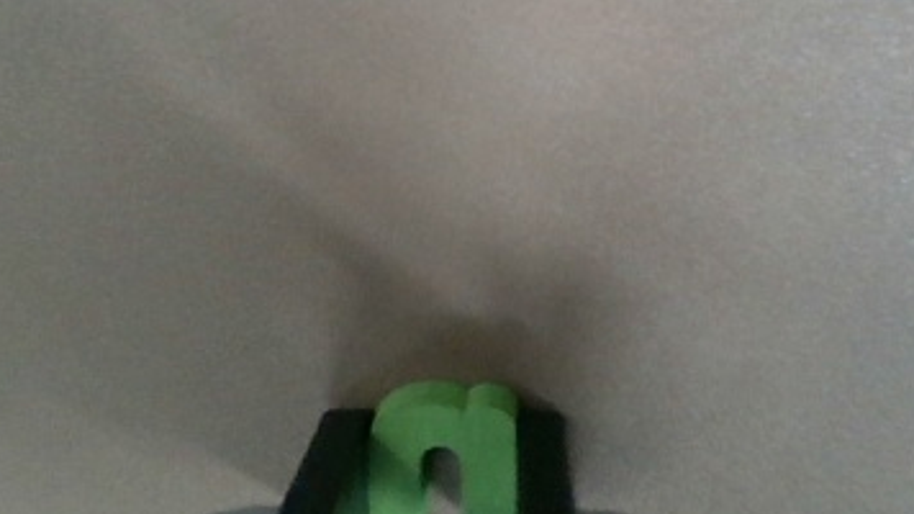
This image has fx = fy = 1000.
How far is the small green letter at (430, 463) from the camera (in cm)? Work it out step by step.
Physical size ≈ 2.3 cm
Edge pixels: (368, 463), (517, 463)
Apparent size = 517 - 368 = 149 px
Depth = focal length · physical size / apparent size = 1000 · 2.3 / 149 = 15.4 cm
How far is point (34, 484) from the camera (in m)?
0.161
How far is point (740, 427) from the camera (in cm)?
15.4
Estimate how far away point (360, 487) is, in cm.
14.9
